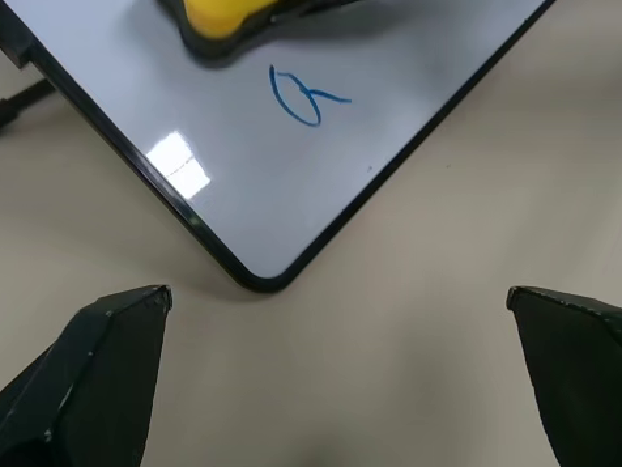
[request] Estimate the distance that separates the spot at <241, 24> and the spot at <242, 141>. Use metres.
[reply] 0.037
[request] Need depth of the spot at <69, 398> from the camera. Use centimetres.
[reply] 6.0
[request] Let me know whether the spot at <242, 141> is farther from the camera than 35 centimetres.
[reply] no
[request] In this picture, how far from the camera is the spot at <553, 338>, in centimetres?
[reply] 8.9
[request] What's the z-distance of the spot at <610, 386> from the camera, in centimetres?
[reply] 7.2
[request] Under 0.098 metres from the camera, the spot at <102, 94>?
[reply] no
